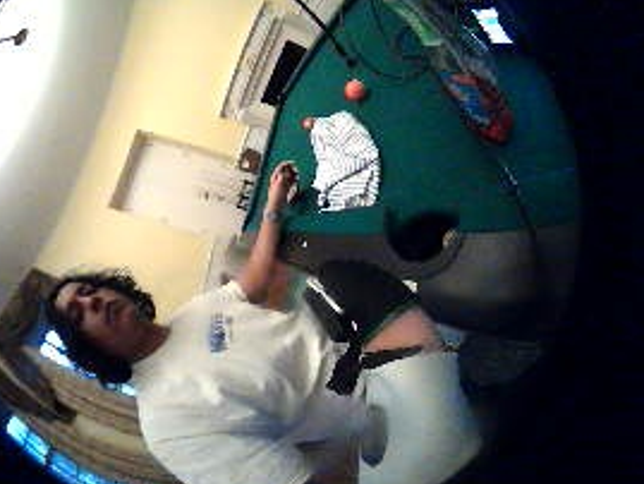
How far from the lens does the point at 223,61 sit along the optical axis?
1.807 metres

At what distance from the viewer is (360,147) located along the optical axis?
1.241ft

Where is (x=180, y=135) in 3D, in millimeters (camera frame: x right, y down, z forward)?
(-2324, -1826, 2190)

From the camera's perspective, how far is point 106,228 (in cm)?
157.5

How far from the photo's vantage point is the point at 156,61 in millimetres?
1241

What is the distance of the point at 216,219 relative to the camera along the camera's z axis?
283.1 cm

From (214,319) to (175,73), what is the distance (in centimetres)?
374.9

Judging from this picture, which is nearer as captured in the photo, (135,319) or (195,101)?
(135,319)

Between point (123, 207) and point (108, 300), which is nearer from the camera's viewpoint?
point (108, 300)

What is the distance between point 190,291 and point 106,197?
2254mm

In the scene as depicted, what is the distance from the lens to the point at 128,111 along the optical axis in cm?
145.4

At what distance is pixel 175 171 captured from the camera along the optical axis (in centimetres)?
243.5

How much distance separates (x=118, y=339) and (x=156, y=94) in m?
3.763

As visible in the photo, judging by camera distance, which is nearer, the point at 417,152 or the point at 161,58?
the point at 417,152

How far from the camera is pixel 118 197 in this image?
1.838 m

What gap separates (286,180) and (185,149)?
3378 mm

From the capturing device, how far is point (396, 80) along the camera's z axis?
1.116 feet

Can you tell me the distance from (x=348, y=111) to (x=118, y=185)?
369.6 centimetres

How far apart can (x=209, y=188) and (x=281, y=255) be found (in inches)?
118.20

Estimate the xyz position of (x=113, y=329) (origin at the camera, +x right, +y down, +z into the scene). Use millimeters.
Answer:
(-423, 227, 218)

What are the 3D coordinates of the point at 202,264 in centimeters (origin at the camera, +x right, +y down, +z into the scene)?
(-181.5, 41.6, 248.9)
